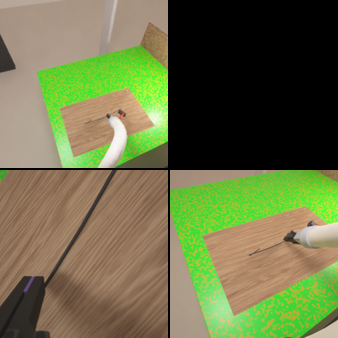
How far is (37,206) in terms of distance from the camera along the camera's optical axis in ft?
0.522

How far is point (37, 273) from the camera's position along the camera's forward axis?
0.139 metres

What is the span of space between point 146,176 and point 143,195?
1.7cm

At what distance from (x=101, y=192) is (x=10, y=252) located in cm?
13.9

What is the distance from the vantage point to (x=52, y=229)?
0.142 metres

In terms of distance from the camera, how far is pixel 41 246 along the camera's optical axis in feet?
0.471

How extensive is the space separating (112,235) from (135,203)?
0.034 m

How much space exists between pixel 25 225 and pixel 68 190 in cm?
7.3

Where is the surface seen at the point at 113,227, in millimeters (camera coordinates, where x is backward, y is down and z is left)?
(-115, -25, -27)

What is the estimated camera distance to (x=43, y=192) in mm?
159

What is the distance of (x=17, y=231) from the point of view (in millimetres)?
166

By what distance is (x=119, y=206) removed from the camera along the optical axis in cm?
11.6

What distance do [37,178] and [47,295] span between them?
0.160m

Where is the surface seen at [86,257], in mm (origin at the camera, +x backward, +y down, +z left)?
(-119, 3, -2)

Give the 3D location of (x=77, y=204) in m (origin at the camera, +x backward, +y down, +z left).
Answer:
(-0.135, -0.055, 0.008)

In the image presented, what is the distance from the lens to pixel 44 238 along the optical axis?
14.4 centimetres

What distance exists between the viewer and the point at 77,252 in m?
0.124
